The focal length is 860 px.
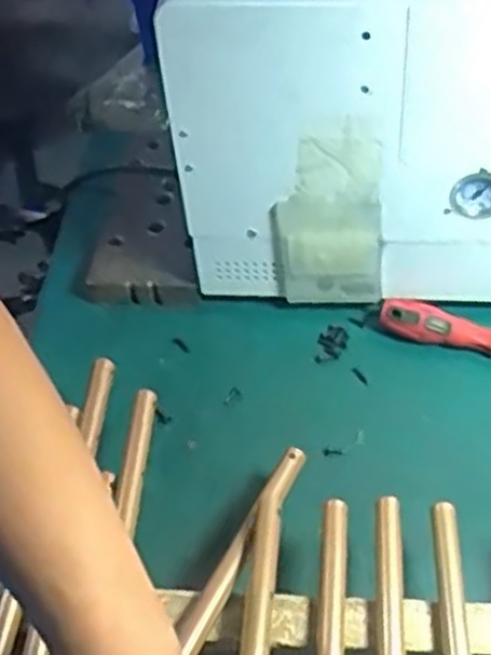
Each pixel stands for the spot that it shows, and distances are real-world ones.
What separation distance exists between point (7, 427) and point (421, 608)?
274mm

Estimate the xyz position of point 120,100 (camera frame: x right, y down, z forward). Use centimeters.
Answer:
(-20.2, -36.8, 141.9)

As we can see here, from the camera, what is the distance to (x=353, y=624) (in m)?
0.512

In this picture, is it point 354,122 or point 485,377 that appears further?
point 485,377

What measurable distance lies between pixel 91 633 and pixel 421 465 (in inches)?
12.73

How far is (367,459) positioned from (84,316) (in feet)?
0.988

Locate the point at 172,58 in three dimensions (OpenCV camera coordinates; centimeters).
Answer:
(-5.0, -18.6, 60.3)

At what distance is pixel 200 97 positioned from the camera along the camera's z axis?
2.045ft

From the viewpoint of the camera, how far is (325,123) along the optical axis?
2.048 feet

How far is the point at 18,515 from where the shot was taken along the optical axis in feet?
1.332

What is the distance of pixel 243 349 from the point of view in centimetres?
74.9

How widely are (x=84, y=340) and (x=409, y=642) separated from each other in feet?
1.336

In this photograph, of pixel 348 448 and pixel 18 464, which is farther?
pixel 348 448

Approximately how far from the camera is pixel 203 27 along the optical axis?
1.890ft

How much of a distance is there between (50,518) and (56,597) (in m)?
0.036

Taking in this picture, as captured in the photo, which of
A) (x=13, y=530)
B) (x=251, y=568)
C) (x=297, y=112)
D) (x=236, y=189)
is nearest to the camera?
(x=13, y=530)

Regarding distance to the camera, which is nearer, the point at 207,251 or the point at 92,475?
the point at 92,475

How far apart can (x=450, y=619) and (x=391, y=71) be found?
0.367 metres

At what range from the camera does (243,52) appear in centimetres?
58.9

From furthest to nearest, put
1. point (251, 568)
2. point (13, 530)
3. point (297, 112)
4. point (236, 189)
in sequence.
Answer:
point (236, 189) → point (297, 112) → point (251, 568) → point (13, 530)

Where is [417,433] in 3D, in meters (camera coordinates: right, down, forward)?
(0.135, 0.083, 0.662)

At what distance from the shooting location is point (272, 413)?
2.296ft

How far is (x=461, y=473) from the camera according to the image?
2.075ft
